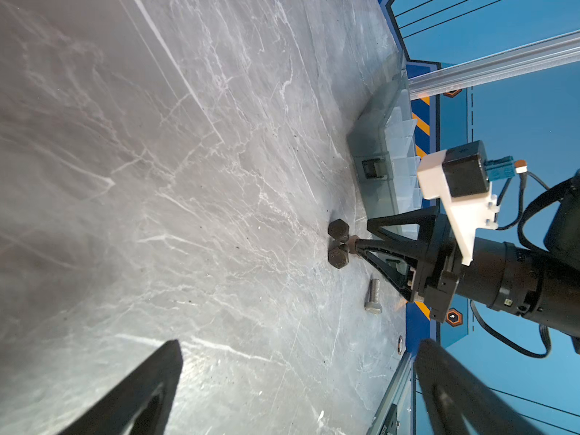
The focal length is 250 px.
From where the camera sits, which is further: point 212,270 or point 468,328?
point 468,328

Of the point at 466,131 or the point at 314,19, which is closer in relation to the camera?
the point at 314,19

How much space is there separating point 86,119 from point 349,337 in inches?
13.74

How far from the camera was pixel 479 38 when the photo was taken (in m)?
0.526

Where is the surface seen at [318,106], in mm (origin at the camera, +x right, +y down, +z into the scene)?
(32, -113, 265)

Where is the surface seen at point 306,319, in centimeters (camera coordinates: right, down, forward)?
(1.7, 9.7, 25.1)

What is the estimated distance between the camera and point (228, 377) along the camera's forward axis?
0.564 ft

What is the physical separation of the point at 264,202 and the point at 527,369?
789mm

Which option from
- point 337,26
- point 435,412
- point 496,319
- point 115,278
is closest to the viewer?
point 435,412

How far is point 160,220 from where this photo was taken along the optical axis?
134mm

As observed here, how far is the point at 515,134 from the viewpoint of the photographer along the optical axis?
0.579m

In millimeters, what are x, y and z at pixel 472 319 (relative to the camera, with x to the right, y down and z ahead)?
(486, 254, 637)

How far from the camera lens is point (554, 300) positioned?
18.8 centimetres

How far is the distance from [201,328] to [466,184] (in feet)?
0.696

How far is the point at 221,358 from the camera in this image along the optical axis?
0.546 ft

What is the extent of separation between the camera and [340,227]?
278 mm

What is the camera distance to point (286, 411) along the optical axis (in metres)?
0.227

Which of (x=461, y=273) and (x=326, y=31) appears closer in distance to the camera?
(x=461, y=273)

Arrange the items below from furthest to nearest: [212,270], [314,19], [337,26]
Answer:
1. [337,26]
2. [314,19]
3. [212,270]

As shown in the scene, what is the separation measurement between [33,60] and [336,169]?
0.844ft

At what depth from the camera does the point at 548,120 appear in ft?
1.789

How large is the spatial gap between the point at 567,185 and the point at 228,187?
0.847 ft

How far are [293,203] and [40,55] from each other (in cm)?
17.1
